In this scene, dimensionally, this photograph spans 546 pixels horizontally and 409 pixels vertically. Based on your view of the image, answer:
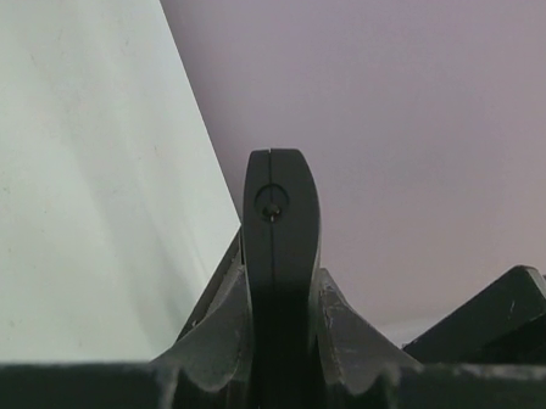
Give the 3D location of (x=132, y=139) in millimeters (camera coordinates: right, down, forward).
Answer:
(-143, -67, 493)

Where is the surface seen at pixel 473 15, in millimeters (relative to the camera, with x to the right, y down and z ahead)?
(270, -255, 624)

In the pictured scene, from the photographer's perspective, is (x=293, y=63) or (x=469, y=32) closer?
(x=469, y=32)

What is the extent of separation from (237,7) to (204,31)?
0.196ft

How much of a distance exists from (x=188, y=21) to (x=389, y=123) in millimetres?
332

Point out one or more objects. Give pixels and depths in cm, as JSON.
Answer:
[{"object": "slim black remote control", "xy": [279, 212], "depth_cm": 8.5}]

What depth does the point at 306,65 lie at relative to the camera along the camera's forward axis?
27.37 inches

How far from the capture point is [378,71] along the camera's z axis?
678mm

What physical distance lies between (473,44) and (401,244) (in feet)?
1.070

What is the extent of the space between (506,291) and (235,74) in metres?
0.600

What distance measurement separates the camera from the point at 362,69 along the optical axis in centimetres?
68.2

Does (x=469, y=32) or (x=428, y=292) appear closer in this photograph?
(x=469, y=32)

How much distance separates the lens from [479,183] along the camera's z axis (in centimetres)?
71.6

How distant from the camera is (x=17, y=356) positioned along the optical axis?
306mm

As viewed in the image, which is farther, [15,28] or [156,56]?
[156,56]

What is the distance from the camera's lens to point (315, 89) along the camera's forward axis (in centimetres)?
70.7

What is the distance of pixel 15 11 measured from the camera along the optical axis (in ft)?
1.217

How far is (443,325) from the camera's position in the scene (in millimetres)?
199
